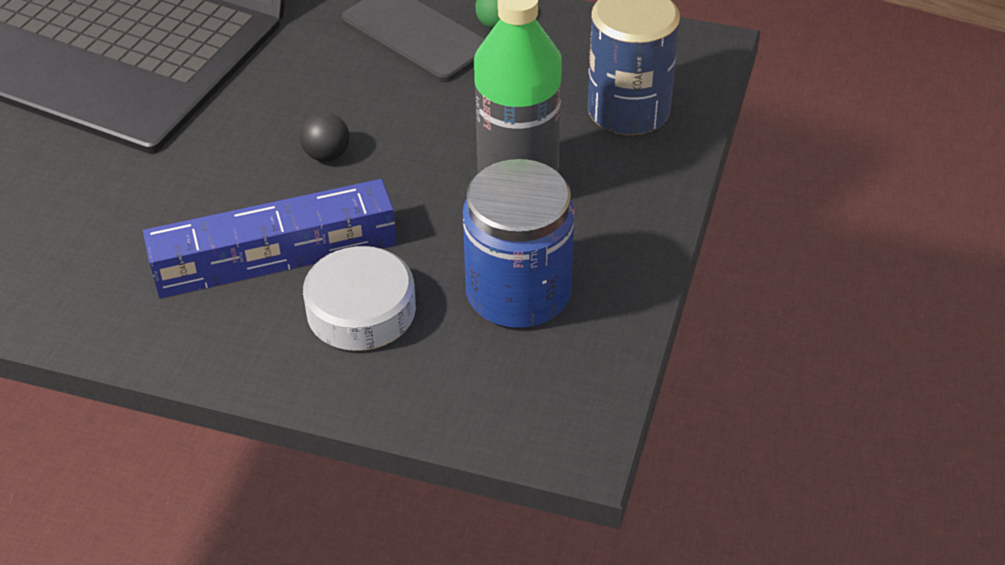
**Question:** Out of the jar at (x=518, y=242) and the can at (x=632, y=64), which is closer in? Tell me briefly.
**Answer:** The jar, I think.

**Question:** How far does the box at (x=268, y=238) lie from the point of view of this shot? A rough figure will do. Tell me briefly.
**Answer:** Approximately 4 feet.

**Question:** The can at (x=632, y=64) is how far from the box at (x=268, y=238)? A rough figure will do. Tell me briefly.
**Answer:** About 1 foot apart.

**Question:** What distance separates point (x=612, y=363) from the camera? A rough figure will do. Tell me briefly.
**Answer:** Maybe 4 feet.

**Question:** Which sits in front relative to the camera, point (x=126, y=129) or point (x=718, y=16)? Tell me briefly.
**Answer:** Point (x=126, y=129), by the look of it.

